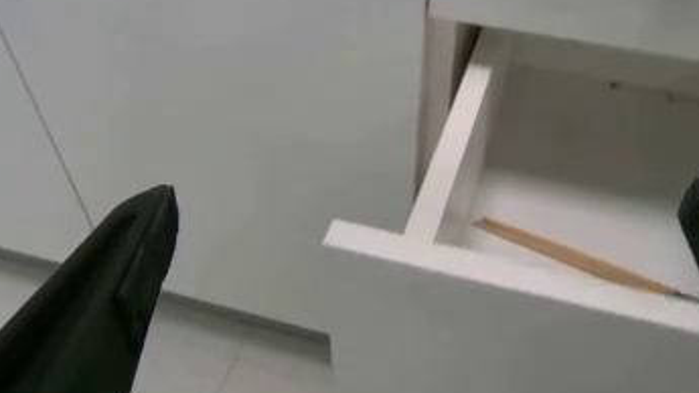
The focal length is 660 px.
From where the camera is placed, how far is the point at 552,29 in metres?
0.445

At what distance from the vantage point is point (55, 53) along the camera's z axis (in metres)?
0.618

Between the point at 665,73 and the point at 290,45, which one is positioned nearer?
the point at 290,45

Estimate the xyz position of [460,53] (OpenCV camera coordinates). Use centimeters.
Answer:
(8.4, -10.6, 50.5)

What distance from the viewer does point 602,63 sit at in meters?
0.671

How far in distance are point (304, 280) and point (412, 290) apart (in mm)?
399

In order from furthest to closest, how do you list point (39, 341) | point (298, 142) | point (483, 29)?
point (298, 142) → point (483, 29) → point (39, 341)

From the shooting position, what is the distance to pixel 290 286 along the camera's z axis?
2.394ft

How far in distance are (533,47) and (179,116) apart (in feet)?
1.182

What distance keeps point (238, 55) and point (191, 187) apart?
177mm

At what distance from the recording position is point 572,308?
29.8 centimetres

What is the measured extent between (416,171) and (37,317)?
0.486 m

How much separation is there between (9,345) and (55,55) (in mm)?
593

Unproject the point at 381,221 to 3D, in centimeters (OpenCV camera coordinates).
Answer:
(3.1, 2.5, 61.6)

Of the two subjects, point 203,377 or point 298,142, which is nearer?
point 298,142

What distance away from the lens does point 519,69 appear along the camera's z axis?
70.1cm

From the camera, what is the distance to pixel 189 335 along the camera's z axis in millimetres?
893

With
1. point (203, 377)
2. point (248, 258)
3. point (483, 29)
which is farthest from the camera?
point (203, 377)

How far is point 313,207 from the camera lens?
0.634 meters

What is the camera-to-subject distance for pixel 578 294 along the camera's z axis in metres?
0.298

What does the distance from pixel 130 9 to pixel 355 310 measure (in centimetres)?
34.2

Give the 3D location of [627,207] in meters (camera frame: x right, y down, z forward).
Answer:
(0.242, 0.010, 0.566)

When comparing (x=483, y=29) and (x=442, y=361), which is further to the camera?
(x=483, y=29)
